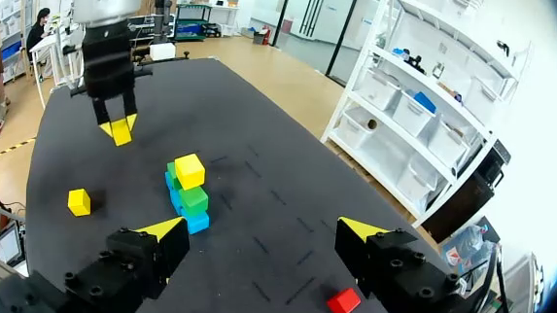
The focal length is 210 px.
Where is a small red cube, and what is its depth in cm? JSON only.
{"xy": [346, 300], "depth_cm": 20.6}
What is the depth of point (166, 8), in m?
1.883
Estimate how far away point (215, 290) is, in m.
0.211
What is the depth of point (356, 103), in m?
1.594
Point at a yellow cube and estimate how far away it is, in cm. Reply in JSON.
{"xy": [189, 167], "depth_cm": 24.0}
